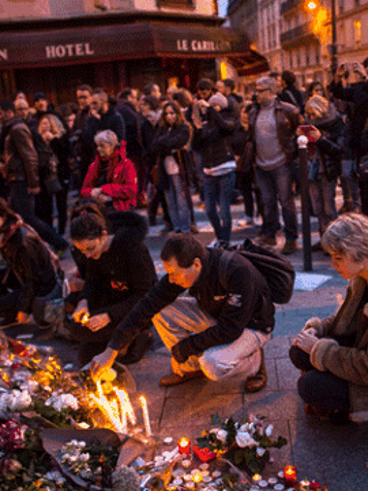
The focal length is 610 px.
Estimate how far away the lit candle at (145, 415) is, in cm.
352.6
